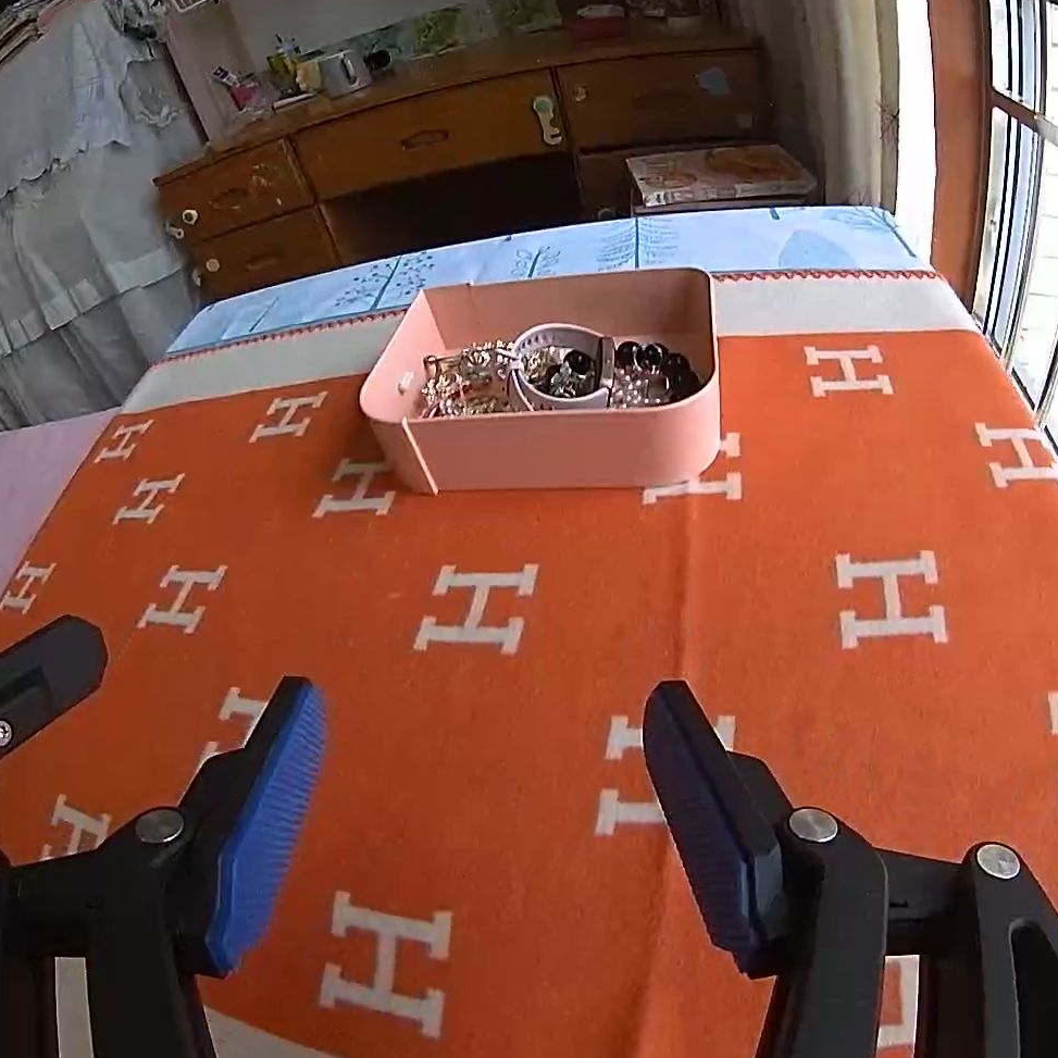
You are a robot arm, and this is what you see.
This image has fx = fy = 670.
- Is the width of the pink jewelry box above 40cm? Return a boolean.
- false
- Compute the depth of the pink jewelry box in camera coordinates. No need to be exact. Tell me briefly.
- The pink jewelry box appears at a camera distance of 31cm.
